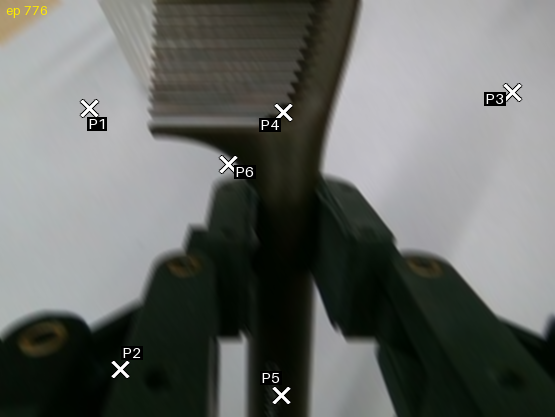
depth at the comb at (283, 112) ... 9.4 cm
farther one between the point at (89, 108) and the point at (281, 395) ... The point at (89, 108)
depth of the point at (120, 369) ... 4.9 cm
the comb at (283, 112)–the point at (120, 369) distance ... 6.8 cm
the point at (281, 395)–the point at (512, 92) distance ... 25.7 cm
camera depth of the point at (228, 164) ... 23.8 cm
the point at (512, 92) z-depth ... 26.1 cm
